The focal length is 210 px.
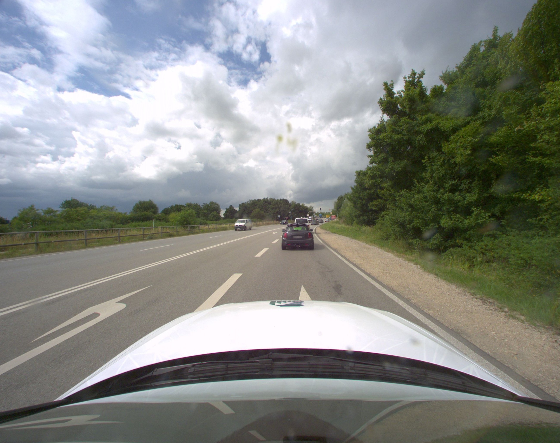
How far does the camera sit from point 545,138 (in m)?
4.93

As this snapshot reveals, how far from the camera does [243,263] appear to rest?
7.57 metres

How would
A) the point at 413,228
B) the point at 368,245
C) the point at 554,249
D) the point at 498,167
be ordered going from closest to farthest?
the point at 554,249 → the point at 498,167 → the point at 413,228 → the point at 368,245

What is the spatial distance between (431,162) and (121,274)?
13.6 metres

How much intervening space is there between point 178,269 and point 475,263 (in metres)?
10.1

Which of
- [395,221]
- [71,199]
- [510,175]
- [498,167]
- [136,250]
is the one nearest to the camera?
[498,167]

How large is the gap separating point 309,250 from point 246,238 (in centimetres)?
1043

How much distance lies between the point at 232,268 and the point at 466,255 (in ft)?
28.0

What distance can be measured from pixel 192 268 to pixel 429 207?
9.84 metres

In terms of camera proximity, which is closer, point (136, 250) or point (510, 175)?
point (510, 175)

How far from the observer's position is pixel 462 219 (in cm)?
915

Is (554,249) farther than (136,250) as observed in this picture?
No

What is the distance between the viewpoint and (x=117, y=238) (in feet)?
60.1

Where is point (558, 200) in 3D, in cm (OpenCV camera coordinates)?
(714, -53, 524)

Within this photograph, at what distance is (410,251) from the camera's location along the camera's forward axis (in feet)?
36.6

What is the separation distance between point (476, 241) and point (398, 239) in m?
5.46

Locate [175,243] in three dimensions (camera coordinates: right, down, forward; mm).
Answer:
(-7820, 1655, 15986)

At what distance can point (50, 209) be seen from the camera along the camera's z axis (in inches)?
1296

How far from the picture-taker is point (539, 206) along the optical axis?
6187mm

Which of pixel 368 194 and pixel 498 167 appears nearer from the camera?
pixel 498 167

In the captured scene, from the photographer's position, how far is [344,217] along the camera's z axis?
1884 inches

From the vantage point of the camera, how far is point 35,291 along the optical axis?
505cm

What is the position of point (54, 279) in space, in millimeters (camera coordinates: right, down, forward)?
(-6365, 1615, 6095)
